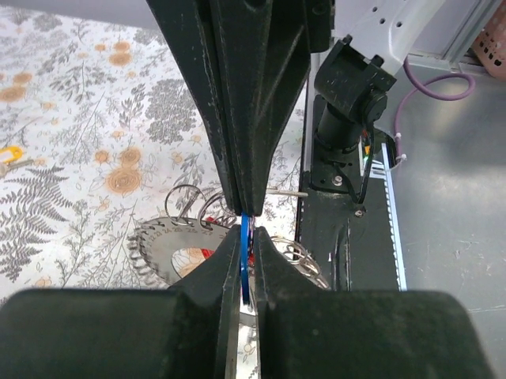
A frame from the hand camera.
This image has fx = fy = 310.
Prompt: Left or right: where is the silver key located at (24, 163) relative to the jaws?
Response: Left

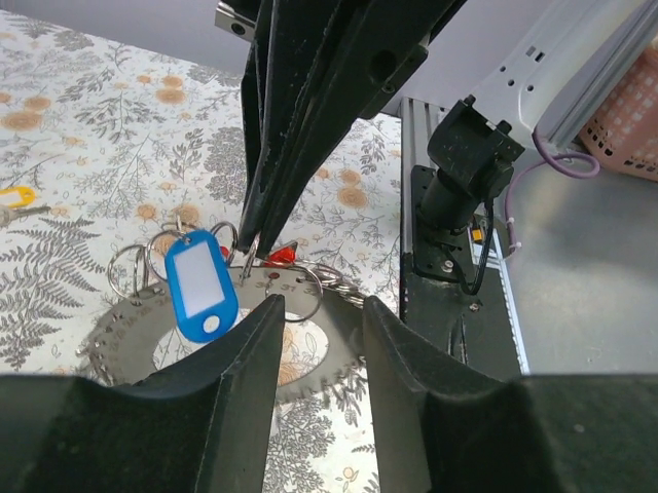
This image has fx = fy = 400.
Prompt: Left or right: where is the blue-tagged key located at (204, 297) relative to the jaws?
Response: Left

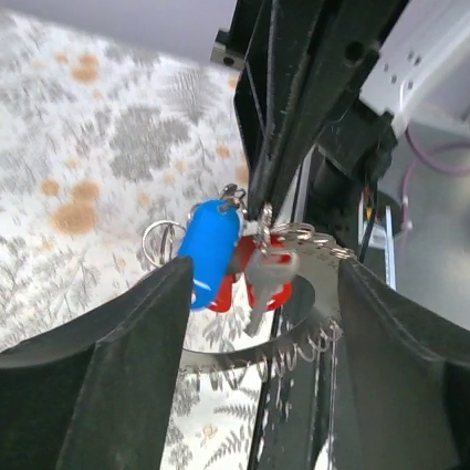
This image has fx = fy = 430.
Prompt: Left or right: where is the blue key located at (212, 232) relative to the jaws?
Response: Left

